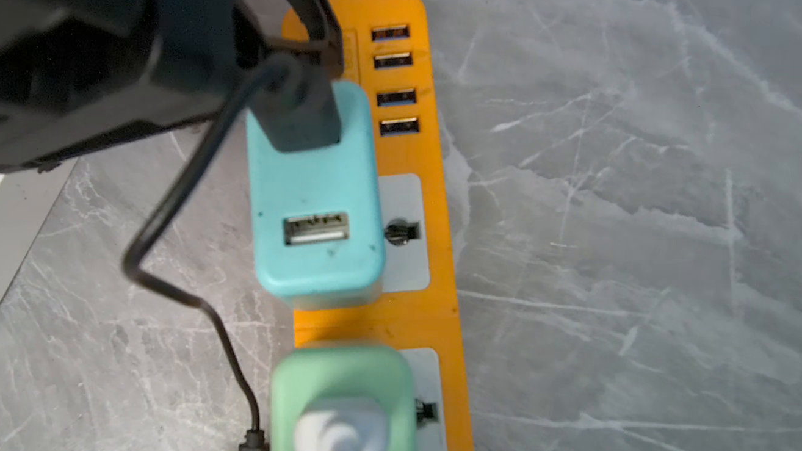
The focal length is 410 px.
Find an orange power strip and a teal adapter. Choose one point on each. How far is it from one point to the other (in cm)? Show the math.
Orange power strip: at (414, 318), depth ≈ 11.7 cm
Teal adapter: at (312, 189), depth ≈ 7.9 cm
Gap across the image ≈ 3.8 cm
Depth gap = 11.7 - 7.9 = 3.8 cm
Distance = √(gap across the image² + depth gap²) = √(3.8² + 3.8²) = 5.4 cm
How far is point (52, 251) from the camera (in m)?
0.164
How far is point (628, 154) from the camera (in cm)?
15.6
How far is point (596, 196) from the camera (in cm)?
15.4
